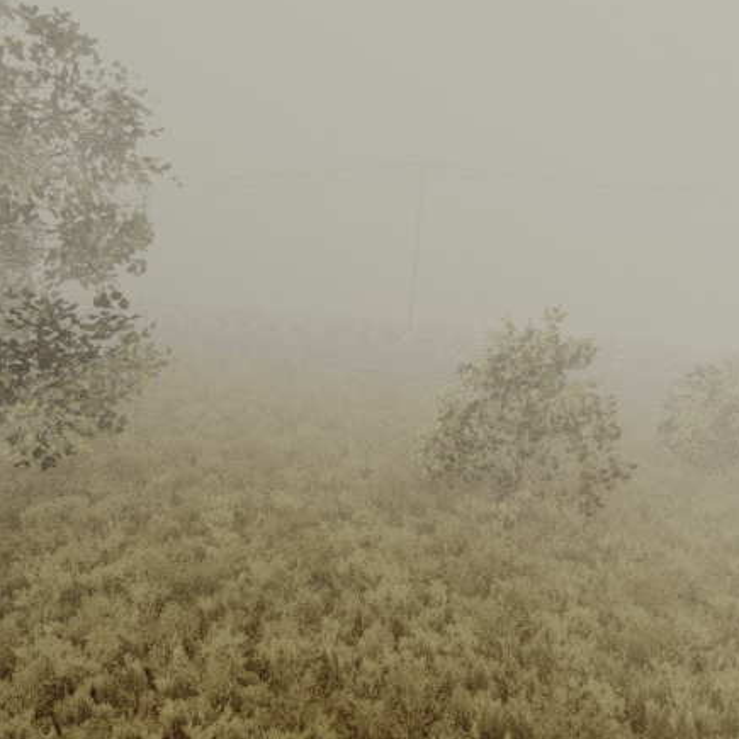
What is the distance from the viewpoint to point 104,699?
5620mm

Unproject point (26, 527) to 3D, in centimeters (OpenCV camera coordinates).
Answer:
(-502, 237, 869)

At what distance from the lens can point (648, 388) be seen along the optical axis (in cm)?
2263

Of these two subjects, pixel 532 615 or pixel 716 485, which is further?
pixel 716 485

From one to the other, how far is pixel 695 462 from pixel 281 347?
21946 mm

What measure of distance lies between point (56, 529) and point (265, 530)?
3181mm

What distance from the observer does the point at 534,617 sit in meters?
6.33

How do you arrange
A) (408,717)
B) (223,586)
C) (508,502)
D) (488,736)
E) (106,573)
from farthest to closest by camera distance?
(508,502) > (223,586) > (106,573) > (488,736) > (408,717)

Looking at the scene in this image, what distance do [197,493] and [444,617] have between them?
515cm

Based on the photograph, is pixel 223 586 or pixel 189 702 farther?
pixel 223 586

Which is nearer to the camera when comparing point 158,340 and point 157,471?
point 157,471

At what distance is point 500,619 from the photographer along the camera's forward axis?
624cm

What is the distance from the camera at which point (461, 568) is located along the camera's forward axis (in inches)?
291

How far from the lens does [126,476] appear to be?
10359mm

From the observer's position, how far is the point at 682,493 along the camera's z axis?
10.7 m

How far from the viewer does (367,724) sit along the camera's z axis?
200 inches

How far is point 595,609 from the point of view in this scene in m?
6.68

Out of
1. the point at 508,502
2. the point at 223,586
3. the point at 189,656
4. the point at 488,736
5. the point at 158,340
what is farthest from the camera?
the point at 158,340

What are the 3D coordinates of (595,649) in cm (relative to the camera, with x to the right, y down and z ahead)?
(276, 341, 621)

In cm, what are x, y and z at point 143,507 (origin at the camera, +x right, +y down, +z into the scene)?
(-372, 234, 960)

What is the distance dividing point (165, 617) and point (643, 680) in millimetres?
5139

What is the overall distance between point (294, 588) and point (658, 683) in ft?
14.5

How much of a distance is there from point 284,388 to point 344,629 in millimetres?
12982
